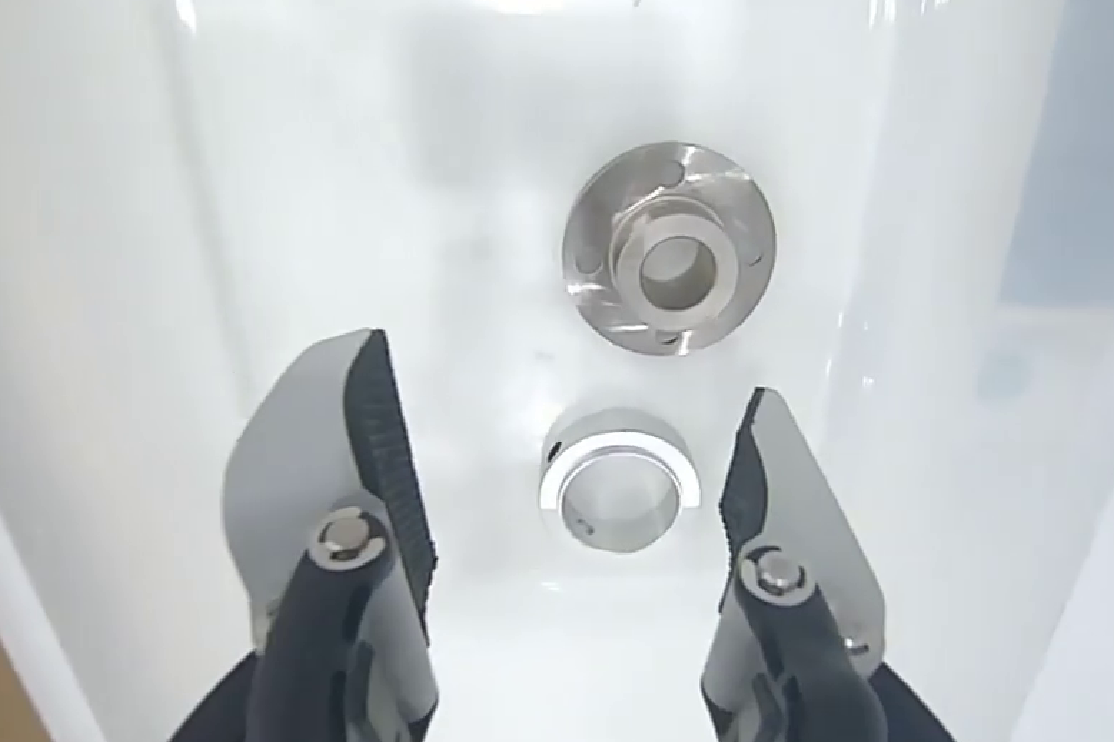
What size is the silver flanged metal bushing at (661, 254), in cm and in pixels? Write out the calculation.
Real span: about 5.5 cm
Edges: (591, 325), (744, 172)
Span in pixels = sqrt((744 - 591)^2 + (325 - 172)^2) = 216 px
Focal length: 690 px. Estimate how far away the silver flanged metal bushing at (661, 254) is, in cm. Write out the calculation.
Depth = focal length * real span / span in pixels = 690 * 5.5 / 216 = 17.6 cm
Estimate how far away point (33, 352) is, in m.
0.20
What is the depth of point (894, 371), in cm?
20.4
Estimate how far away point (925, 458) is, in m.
0.22
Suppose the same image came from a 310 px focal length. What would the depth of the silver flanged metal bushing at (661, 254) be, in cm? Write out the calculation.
Depth = focal length * real span / span in pixels = 310 * 5.5 / 216 = 7.9 cm
